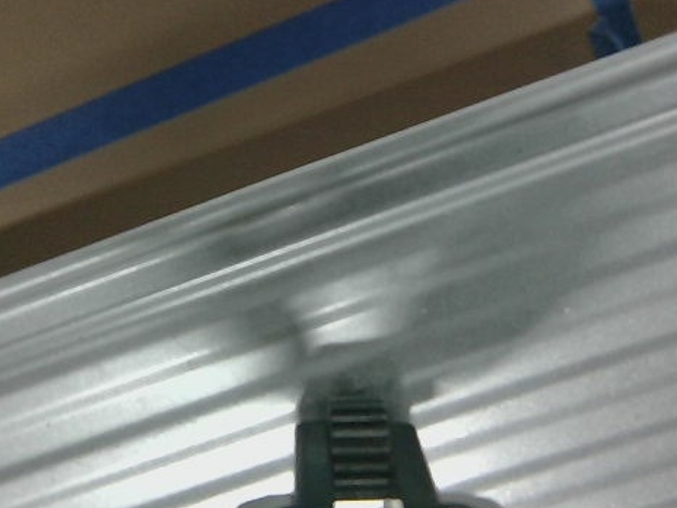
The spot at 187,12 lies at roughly 0.14 m from the camera.
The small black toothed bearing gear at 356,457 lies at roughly 0.14 m from the camera.
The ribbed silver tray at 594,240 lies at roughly 0.15 m from the camera.
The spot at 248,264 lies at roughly 0.15 m from the camera.
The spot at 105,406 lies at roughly 0.15 m from the camera.
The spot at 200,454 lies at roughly 0.16 m from the camera.
